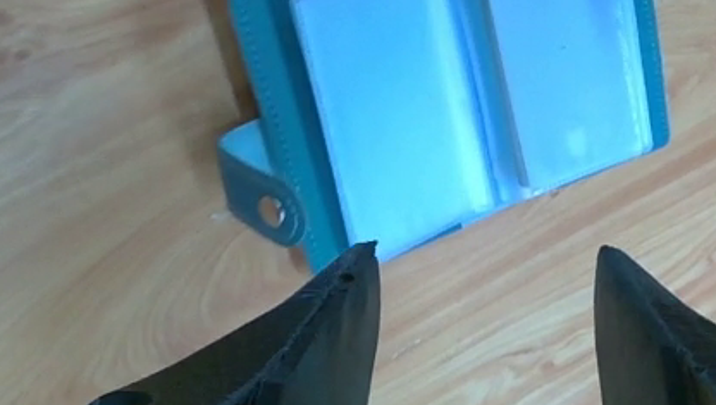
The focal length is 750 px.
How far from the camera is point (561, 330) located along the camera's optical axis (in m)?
0.31

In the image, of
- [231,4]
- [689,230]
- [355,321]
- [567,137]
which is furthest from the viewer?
[689,230]

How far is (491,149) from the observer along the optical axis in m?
0.27

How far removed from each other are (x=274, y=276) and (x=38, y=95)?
0.09 meters

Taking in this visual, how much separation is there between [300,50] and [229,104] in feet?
0.10

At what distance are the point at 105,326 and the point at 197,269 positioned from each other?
3.2 centimetres

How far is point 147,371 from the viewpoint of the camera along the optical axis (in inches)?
10.42

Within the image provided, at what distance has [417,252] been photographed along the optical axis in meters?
0.28

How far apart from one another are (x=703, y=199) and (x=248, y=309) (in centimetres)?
20.0

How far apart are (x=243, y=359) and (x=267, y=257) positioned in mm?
175

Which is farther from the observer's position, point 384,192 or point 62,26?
point 384,192

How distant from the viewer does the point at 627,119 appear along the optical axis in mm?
279

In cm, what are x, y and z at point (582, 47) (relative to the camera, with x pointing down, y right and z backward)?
(-5.7, 8.3, -26.4)

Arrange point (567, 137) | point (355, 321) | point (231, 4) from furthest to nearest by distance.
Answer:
point (567, 137)
point (231, 4)
point (355, 321)

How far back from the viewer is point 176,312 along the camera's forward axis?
10.32 inches

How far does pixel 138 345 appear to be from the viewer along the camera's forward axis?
10.30 inches

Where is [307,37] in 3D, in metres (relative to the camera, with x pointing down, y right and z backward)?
(-0.050, -0.014, -0.230)

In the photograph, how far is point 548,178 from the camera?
0.27 metres

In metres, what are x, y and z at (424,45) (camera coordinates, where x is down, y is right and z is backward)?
(-0.052, 0.023, -0.246)

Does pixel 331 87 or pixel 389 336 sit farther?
pixel 389 336

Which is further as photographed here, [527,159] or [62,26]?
[527,159]

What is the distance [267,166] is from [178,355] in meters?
0.07

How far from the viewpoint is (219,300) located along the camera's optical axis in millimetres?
265
